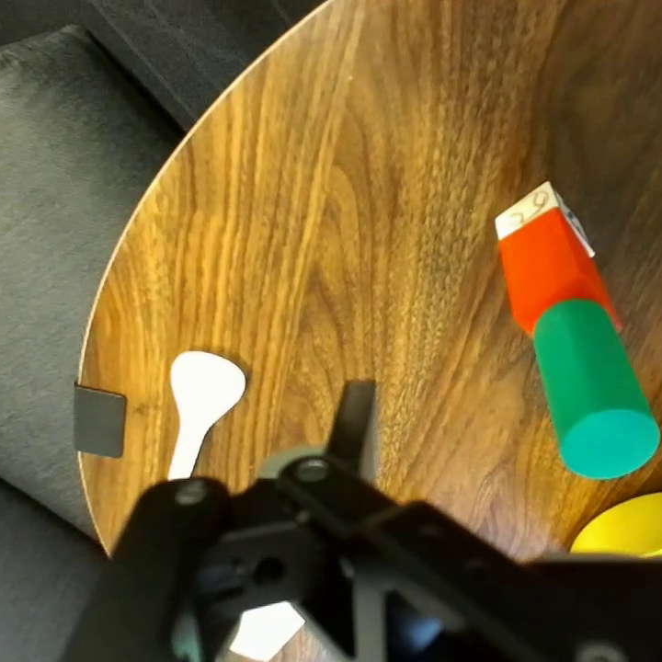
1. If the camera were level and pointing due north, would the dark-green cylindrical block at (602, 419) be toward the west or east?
East.
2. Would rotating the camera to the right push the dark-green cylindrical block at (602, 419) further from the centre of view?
No.
